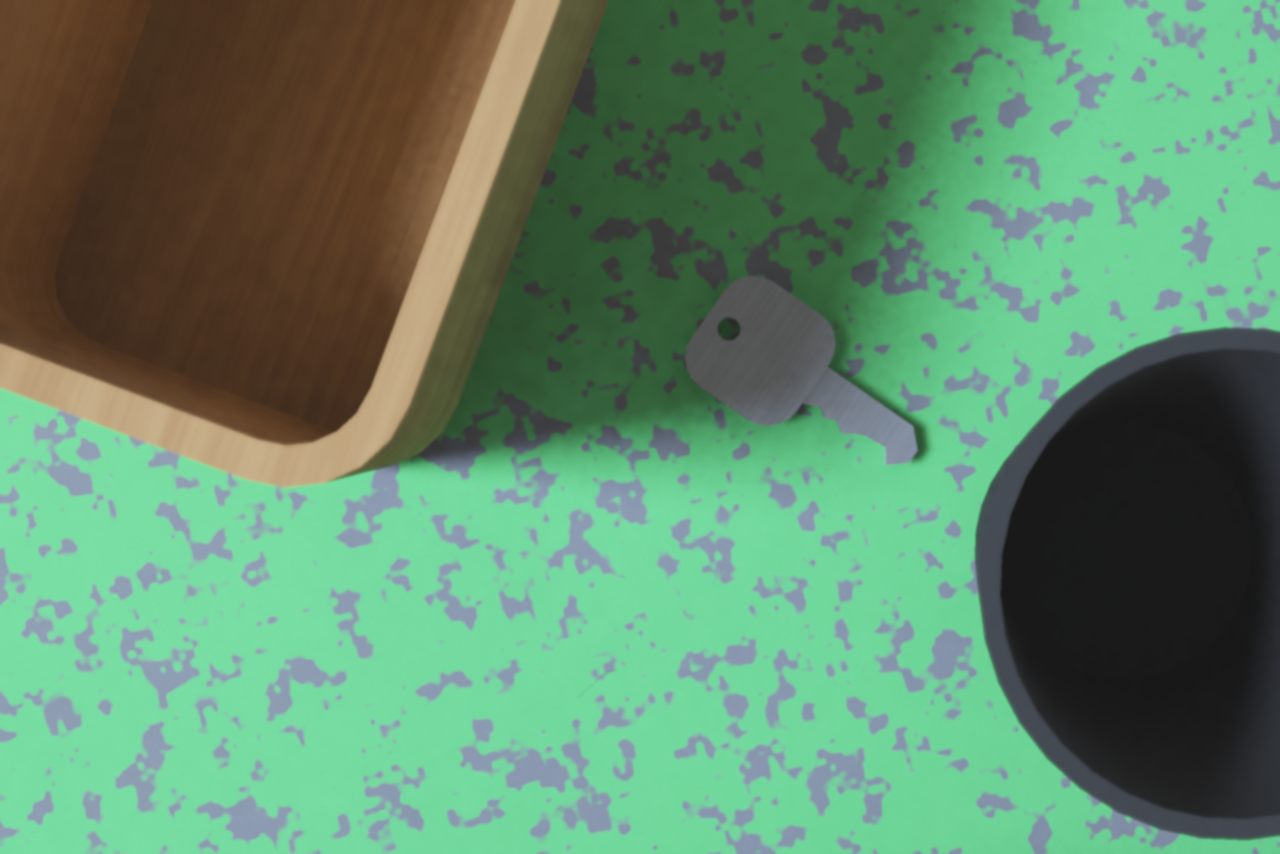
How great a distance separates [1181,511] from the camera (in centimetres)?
39.8

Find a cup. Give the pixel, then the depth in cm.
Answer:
[1148, 583], 39.8 cm

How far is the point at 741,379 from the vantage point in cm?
39.8

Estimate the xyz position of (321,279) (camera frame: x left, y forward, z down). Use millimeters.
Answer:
(55, 398, -25)

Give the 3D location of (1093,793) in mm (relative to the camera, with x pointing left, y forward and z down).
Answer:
(-63, 324, 51)

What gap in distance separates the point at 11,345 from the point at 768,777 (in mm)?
154

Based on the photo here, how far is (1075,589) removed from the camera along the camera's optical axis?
1.305ft

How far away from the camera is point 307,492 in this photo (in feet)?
1.318

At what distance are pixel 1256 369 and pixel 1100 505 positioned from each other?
0.066m

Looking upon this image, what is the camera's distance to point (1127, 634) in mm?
398

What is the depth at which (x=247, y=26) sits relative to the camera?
39.8cm

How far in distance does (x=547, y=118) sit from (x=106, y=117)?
0.270 ft

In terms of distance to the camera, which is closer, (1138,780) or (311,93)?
(1138,780)

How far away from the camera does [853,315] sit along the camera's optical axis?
0.401 m

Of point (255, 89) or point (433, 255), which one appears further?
point (255, 89)

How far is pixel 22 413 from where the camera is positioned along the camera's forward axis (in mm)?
402

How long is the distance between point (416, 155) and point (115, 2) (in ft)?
0.185
